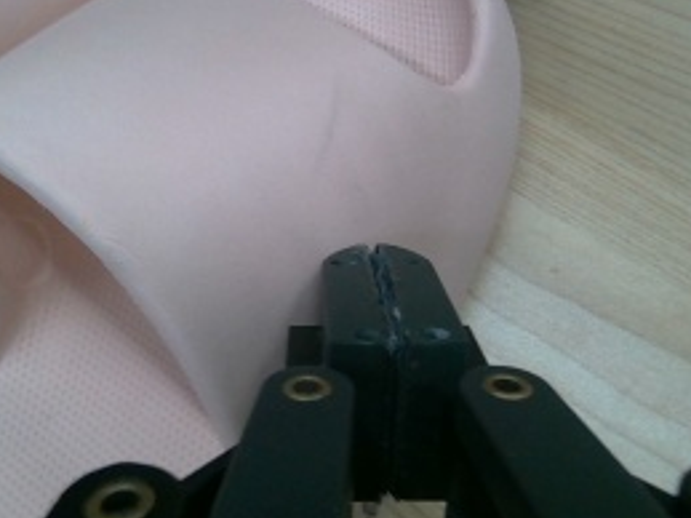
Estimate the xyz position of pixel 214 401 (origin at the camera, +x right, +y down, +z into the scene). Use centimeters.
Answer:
(-2.0, 2.2, 8.9)

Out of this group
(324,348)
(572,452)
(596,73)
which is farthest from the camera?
(596,73)

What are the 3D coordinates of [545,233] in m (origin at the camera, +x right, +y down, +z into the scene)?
(0.052, -0.007, 0.153)

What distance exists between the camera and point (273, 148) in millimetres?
100

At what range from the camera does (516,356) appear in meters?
0.144

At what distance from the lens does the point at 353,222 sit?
10.0 centimetres

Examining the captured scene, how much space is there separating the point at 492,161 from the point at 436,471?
0.253ft

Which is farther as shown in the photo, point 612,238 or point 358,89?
point 612,238

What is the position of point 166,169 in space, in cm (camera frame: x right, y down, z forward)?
(-3.1, -1.6, 10.0)

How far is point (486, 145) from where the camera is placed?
0.427 ft

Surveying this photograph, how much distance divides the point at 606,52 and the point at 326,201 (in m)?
0.118

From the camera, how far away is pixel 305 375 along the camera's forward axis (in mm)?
74

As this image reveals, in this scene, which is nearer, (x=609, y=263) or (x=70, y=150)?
(x=70, y=150)

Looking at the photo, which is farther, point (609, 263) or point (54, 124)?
point (609, 263)

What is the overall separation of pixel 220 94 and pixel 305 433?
0.072 meters

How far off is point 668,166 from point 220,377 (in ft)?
0.426

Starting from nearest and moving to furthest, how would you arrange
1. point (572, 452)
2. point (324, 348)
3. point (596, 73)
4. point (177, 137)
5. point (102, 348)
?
point (572, 452) < point (324, 348) < point (177, 137) < point (102, 348) < point (596, 73)

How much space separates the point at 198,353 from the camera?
3.32 inches

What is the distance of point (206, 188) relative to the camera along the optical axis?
0.103m

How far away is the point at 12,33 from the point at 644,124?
16.8 centimetres

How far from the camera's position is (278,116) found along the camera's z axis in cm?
11.2

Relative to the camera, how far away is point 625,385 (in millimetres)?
137
